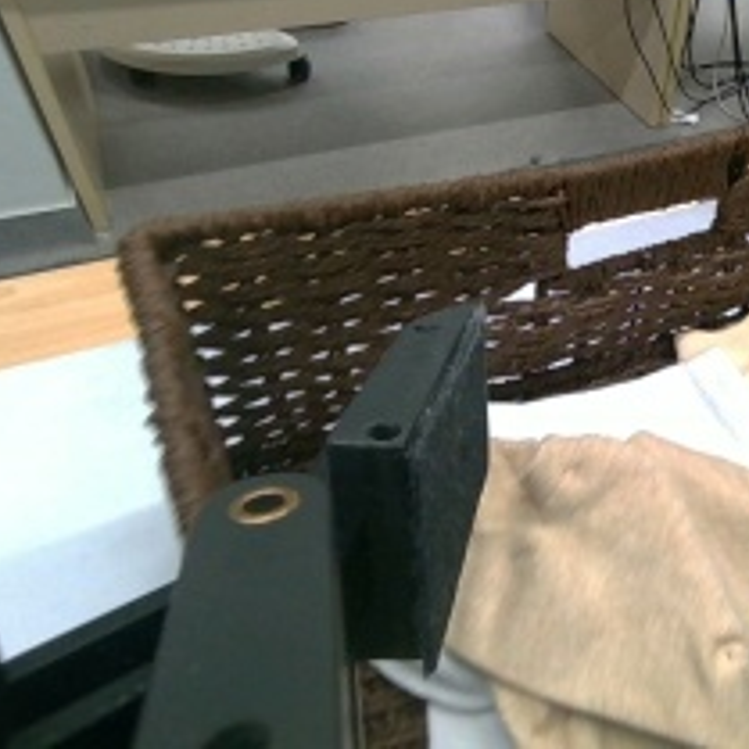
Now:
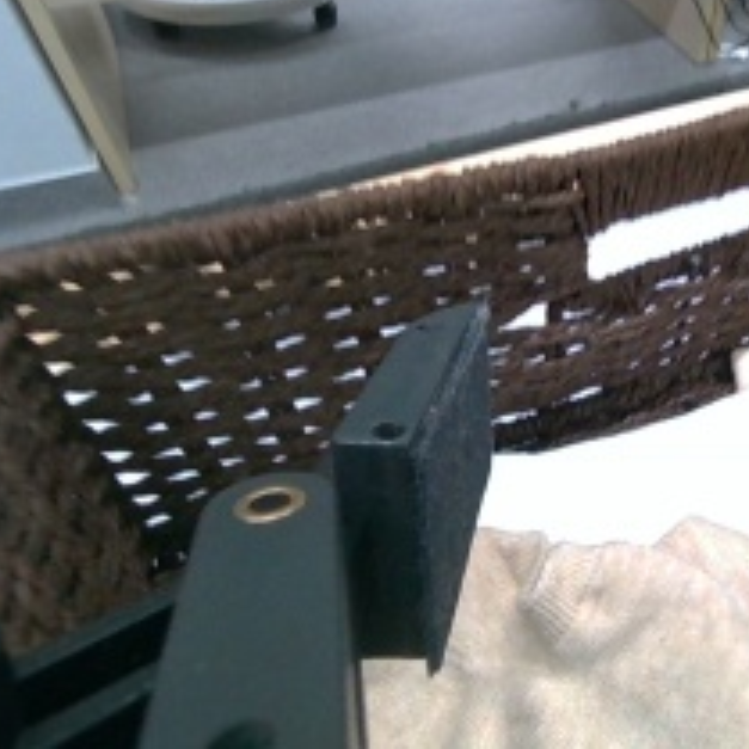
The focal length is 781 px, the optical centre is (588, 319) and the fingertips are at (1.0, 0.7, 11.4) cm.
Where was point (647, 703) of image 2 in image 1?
[611, 539]
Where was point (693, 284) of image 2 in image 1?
[645, 276]
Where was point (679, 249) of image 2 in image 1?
[635, 247]
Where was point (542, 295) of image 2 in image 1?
[534, 275]
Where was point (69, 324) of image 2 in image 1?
[207, 270]
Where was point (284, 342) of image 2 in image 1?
[347, 297]
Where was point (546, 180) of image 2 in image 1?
[541, 188]
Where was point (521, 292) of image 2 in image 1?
[518, 272]
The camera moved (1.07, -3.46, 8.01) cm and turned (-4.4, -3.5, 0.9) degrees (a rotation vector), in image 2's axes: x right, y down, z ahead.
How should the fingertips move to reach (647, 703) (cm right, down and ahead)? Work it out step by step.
Same point in image 1: (611, 539)
Lens distortion: small
Without the rotation = (611, 539) rotated by (4.4, 3.5, -0.9) degrees = (661, 475)
Parallax in y = 475 - 703 = -228 px
Pixels from centre = 475 - 319 = 156 px
Depth = (focal length * move down - pixels from centre * move ahead) / parallax = (781 * (-3.46) - 156 * 8.01) / (-228) = (-2702.26 - 1249.56) / (-228) = -3951.82 / (-228) = 17.3 cm
Right of the camera = (x - centre x) * depth / focal length = (647 - 588) * 17.3 / 781 = 1.3 cm
Down from the camera = (y - centre y) * depth / focal length = (703 - 319) * 17.3 / 781 = 8.5 cm
Offset = (right, down, depth) - fingertips = (1.3, 8.5, 17.3) - (1.0, 0.7, 11.4) = (0.3, 7.8, 5.9) cm
Between the fingers? no
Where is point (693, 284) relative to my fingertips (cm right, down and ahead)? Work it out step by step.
Same point in image 1: (645, 276)
Lens distortion: small
Without the rotation = (645, 276) rotated by (4.4, 3.5, -0.9) degrees = (693, 214)
Parallax in y = 214 - 284 = -70 px
Pixels from centre = 214 - 319 = -105 px
Depth = (focal length * move down - pixels from centre * move ahead) / parallax = (781 * (-3.46) - (-105) * 8.01) / (-70) = (-2702.26 - (-841.05)) / (-70) = -1861.21 / (-70) = 26.6 cm
Right of the camera = (x - centre x) * depth / focal length = (693 - 588) * 26.6 / 781 = 3.6 cm
Down from the camera = (y - centre y) * depth / focal length = (284 - 319) * 26.6 / 781 = -1.2 cm
Offset = (right, down, depth) - fingertips = (3.6, -1.2, 26.6) - (1.0, 0.7, 11.4) = (2.6, -1.9, 15.2) cm
Between the fingers? no
